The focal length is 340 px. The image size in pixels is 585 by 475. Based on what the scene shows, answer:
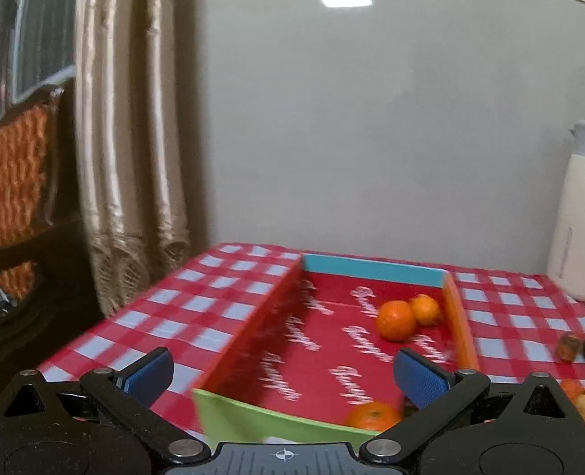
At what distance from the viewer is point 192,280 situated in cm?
45.0

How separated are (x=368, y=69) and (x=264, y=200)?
0.995 feet

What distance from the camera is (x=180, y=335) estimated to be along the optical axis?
1.055ft

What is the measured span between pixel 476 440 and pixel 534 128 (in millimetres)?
577

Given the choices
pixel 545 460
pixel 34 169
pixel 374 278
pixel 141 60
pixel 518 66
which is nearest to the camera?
pixel 545 460

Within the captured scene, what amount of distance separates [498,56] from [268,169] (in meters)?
0.464

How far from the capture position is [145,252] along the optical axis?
590 millimetres

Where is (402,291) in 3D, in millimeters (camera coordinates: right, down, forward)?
(122, 58, 357)

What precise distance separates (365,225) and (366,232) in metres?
0.012

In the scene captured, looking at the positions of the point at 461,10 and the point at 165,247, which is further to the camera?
the point at 165,247

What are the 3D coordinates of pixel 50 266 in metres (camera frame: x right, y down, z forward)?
(-0.516, 0.049, 0.584)

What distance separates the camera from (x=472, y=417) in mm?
76

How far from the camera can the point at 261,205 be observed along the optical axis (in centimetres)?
63.2

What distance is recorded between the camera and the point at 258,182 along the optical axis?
622 mm

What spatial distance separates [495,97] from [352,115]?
0.249 meters

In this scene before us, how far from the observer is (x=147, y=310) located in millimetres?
370

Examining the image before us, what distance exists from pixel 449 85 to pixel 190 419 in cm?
56.8

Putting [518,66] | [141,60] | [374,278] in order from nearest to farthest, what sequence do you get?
[374,278]
[518,66]
[141,60]

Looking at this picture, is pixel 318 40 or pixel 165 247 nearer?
pixel 318 40

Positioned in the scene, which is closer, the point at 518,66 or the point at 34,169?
the point at 518,66

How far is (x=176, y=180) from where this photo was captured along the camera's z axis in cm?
60.1

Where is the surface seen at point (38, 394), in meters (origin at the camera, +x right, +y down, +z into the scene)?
(-0.068, 0.040, 0.064)

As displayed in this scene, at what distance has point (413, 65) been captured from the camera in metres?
0.480
